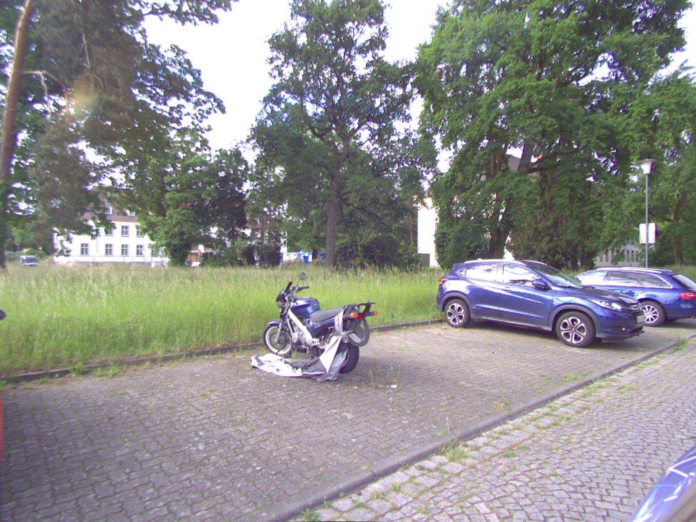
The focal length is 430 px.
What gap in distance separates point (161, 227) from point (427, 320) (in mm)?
40751

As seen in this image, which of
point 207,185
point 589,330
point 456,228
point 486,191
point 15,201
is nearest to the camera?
point 589,330

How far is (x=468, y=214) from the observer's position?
30999 mm

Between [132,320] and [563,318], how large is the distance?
7765 mm

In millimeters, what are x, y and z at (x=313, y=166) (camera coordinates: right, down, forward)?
(-1831, -4783, 22660)

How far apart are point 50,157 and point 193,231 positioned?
29.6m

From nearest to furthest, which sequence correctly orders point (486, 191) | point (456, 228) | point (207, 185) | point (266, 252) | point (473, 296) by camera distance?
point (473, 296) → point (486, 191) → point (456, 228) → point (266, 252) → point (207, 185)

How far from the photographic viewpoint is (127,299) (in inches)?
291

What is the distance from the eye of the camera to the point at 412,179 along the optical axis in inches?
914

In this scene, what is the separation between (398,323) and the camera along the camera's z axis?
32.7 feet

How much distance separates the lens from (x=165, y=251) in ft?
164

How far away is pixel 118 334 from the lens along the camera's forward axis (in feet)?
21.3

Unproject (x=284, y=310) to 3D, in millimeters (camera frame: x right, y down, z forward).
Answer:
(-978, 738, 6641)

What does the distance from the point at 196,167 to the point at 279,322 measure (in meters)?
52.4

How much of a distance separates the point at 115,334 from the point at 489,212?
81.6ft

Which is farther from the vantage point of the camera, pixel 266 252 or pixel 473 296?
pixel 266 252

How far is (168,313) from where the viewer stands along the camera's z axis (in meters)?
7.50

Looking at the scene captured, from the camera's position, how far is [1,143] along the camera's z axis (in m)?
19.0

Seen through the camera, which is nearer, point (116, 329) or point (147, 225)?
point (116, 329)

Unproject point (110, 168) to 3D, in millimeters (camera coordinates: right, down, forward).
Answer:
(-14128, -5339, 25272)

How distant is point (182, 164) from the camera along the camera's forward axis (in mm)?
47569

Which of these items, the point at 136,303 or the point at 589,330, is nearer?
the point at 136,303

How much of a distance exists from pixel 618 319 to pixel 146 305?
836 centimetres
